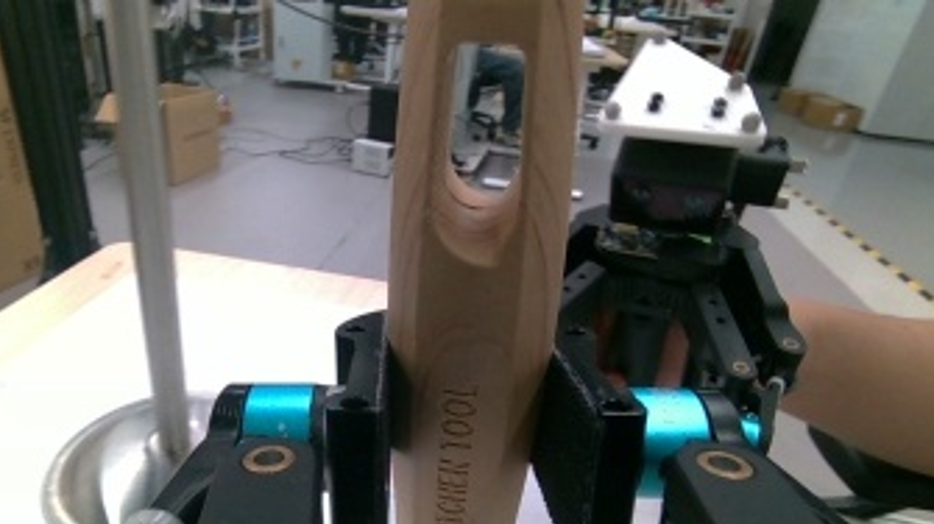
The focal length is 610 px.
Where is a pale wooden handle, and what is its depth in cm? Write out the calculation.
Location: (478, 243)
Opposite edges: (389, 299), (556, 311)
Apparent size = √((556 − 389)² + (311 − 299)²) = 167 px
Real size ≈ 2.5 cm
Distance = focal length × real size ÷ apparent size = 610 × 2.5 ÷ 167 = 9.1 cm
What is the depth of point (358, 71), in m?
4.526
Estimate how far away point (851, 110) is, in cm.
474.0
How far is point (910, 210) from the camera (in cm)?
326.7
